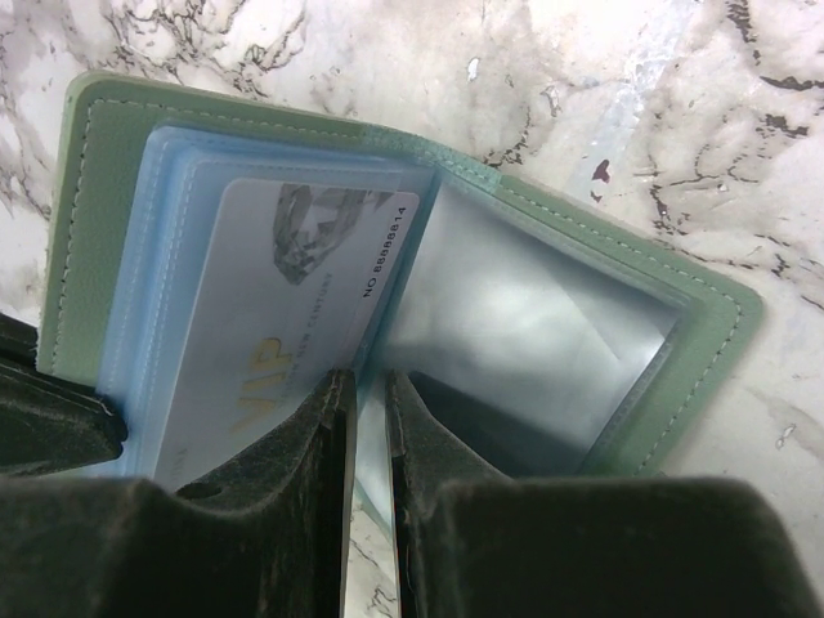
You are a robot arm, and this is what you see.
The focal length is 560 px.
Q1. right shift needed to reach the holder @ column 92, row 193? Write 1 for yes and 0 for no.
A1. 0

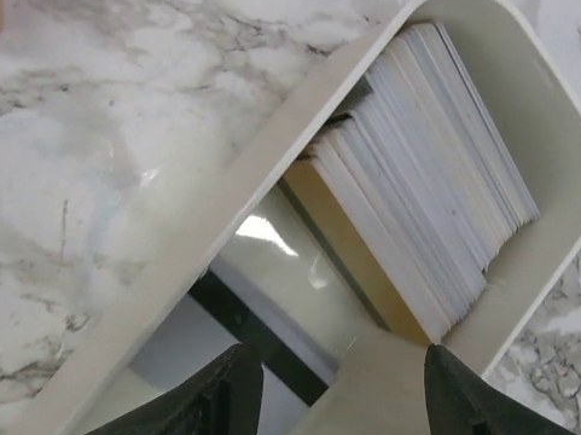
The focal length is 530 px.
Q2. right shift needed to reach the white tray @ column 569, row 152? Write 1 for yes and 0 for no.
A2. 1

